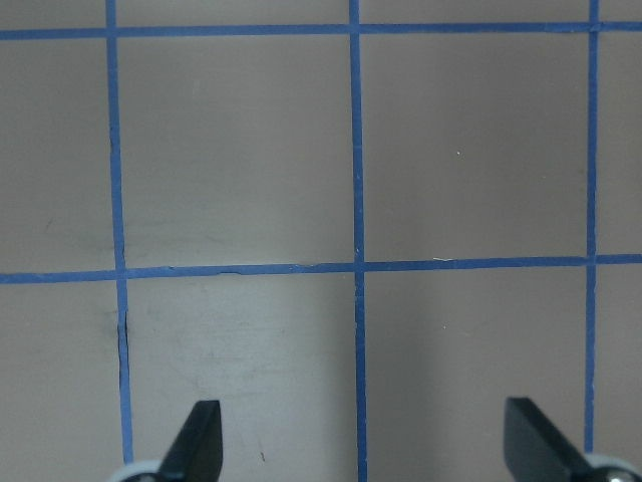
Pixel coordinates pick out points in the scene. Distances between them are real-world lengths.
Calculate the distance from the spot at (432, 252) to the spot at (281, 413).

22.7 cm.

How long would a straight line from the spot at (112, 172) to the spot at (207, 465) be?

40.1 cm.

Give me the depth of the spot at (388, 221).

47.3 cm.

